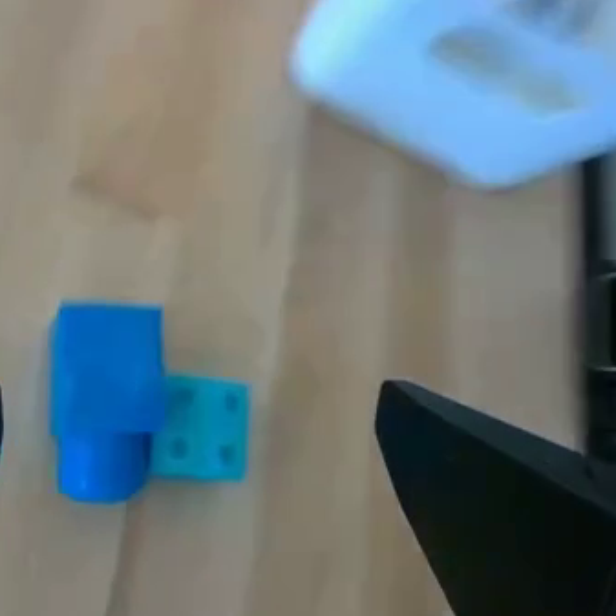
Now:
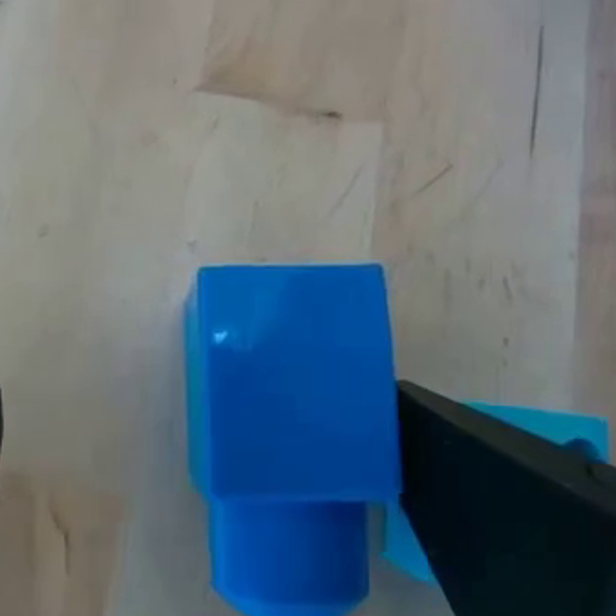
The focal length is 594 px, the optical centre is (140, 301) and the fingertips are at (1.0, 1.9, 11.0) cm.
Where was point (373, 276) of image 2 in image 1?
[155, 317]
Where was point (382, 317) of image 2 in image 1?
[158, 336]
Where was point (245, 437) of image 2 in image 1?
[82, 399]
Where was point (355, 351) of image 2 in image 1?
[142, 357]
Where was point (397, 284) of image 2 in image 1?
[179, 316]
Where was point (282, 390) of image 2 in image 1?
[102, 375]
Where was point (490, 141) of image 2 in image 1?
[240, 239]
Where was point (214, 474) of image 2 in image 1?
[65, 420]
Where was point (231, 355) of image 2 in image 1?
[76, 357]
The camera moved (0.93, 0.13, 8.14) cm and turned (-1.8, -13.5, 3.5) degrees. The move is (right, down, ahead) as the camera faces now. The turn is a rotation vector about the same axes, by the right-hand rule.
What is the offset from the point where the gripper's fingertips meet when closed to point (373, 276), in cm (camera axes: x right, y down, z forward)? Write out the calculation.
In image 1: (155, 317)
Lens distortion: small
With the camera's turn undone = (155, 317) rotated by (1.8, 13.5, -3.5) degrees = (299, 293)
Parallax in x = 299 - 373 = -74 px
Pixels from centre = 299 - 140 = 159 px
Depth = (focal length · move right - pixels from centre · move ahead) / parallax = (594 · 0.93 - 159 · 8.14) / (-74) = (552.42 - 1294.26) / (-74) = -741.84 / (-74) = 10.0 cm
Right of the camera = (x - centre x) · depth / focal length = (373 - 140) · 10.0 / 594 = 3.9 cm
Down from the camera = (y - centre y) · depth / focal length = (276 - 301) · 10.0 / 594 = -0.4 cm
From the fingertips = (right, down, depth) - fingertips = (3.9, -0.4, 10.0) - (1.0, 1.9, 11.0) = (2.9, -2.3, -1.0) cm
Would closing now pinch that exact spot? no
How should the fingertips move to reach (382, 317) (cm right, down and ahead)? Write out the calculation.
In image 1: (158, 336)
Lens distortion: small
With the camera's turn undone = (158, 336) rotated by (1.8, 13.5, -3.5) degrees = (303, 313)
Parallax in x = 303 - 382 = -79 px
Pixels from centre = 303 - 140 = 163 px
Depth = (focal length · move right - pixels from centre · move ahead) / parallax = (594 · 0.93 - 163 · 8.14) / (-79) = (552.42 - 1326.82) / (-79) = -774.4 / (-79) = 9.8 cm
Right of the camera = (x - centre x) · depth / focal length = (382 - 140) · 9.8 / 594 = 4.0 cm
Down from the camera = (y - centre y) · depth / focal length = (317 - 301) · 9.8 / 594 = 0.3 cm
From the fingertips = (right, down, depth) - fingertips = (4.0, 0.3, 9.8) - (1.0, 1.9, 11.0) = (3.0, -1.6, -1.2) cm
Would closing now pinch that exact spot? no
